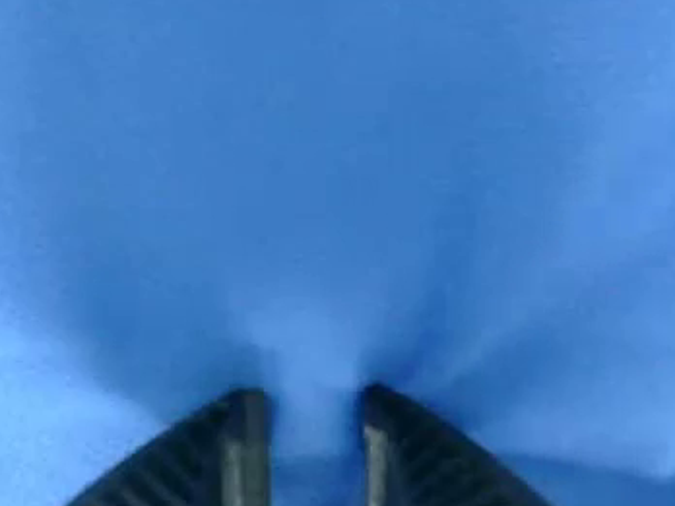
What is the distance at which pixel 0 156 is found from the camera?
0.110 metres

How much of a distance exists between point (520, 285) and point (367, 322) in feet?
0.072

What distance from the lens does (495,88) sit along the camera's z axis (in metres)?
0.112

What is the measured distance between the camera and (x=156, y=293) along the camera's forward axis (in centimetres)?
11.9

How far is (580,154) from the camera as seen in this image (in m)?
0.116

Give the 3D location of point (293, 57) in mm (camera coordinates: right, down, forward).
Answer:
(-5, -24, 109)

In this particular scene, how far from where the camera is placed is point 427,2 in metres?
0.107

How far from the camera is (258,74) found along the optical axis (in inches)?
4.30

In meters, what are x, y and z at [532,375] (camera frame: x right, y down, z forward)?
(0.028, 0.018, 0.128)

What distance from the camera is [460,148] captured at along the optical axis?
115 millimetres

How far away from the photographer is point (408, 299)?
12.3 centimetres

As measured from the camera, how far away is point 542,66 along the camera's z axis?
111 mm

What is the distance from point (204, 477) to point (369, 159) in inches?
1.79

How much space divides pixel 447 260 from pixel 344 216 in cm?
1.6

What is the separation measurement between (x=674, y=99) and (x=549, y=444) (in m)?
0.053

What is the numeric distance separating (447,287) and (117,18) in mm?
56

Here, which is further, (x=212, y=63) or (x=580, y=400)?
(x=580, y=400)

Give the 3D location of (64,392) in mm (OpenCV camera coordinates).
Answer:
(-39, 20, 123)
